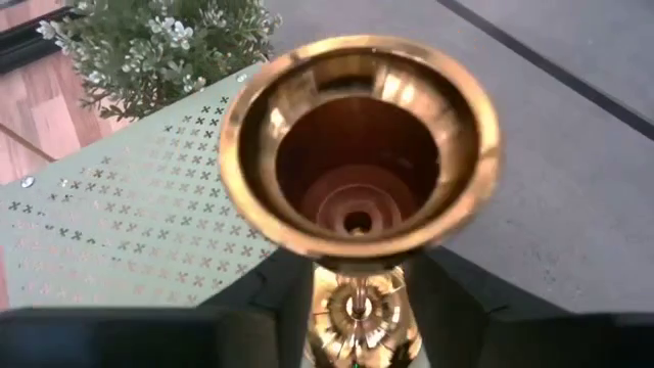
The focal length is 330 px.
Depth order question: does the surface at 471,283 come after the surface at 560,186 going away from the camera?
No
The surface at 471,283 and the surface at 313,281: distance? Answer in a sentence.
A straight line from the surface at 471,283 to the surface at 313,281 would be 0.046 m long.
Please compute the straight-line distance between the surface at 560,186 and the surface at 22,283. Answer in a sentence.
Between the surface at 560,186 and the surface at 22,283, the distance is 1.402 m.
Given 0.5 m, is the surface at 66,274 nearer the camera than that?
Yes
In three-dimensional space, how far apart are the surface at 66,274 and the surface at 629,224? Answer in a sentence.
Measured point to point, the surface at 66,274 and the surface at 629,224 are 1.461 m apart.
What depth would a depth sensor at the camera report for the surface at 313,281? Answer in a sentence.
Looking through the camera, the surface at 313,281 is about 0.098 m away.
